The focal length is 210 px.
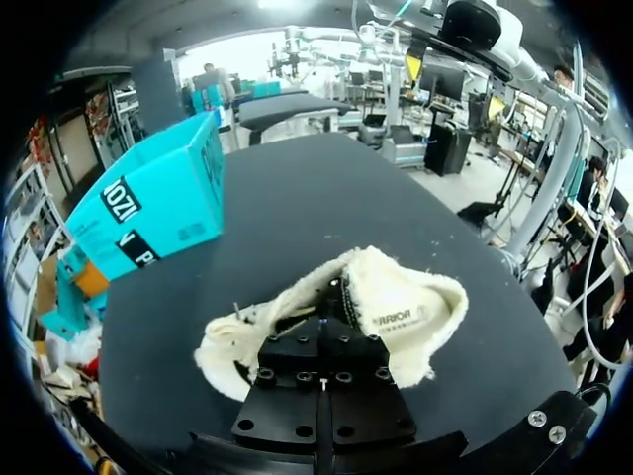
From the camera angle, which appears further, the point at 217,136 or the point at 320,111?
the point at 320,111

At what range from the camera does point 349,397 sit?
5.8 centimetres

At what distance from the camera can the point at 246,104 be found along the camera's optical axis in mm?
1555

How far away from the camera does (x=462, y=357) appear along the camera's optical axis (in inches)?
6.64

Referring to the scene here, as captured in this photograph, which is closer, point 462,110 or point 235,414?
point 235,414

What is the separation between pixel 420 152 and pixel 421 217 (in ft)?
6.369

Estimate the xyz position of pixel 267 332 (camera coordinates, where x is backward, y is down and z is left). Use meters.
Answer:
(-0.130, 0.061, 0.038)

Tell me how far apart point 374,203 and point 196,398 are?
0.389 m

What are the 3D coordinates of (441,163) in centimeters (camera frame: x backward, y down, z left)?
(-182.4, -83.7, -124.1)

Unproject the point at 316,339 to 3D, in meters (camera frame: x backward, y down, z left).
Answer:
(-0.084, 0.042, 0.003)

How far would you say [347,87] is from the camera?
9.387 feet

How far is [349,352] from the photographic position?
0.076 metres

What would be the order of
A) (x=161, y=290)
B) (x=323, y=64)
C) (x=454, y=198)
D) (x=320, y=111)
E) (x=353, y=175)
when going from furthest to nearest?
1. (x=323, y=64)
2. (x=454, y=198)
3. (x=320, y=111)
4. (x=353, y=175)
5. (x=161, y=290)

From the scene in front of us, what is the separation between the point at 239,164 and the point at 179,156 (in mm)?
320

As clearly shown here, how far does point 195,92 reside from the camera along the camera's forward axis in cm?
104.8

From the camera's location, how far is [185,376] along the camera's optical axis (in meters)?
0.162

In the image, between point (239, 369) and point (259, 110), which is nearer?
point (239, 369)

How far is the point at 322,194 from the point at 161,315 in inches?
13.27

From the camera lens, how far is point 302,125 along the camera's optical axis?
9.366ft

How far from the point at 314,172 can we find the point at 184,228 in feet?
0.953

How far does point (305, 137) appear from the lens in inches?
25.00

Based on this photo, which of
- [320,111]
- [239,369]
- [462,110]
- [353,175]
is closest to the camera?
[239,369]

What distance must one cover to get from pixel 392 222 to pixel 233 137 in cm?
115.7
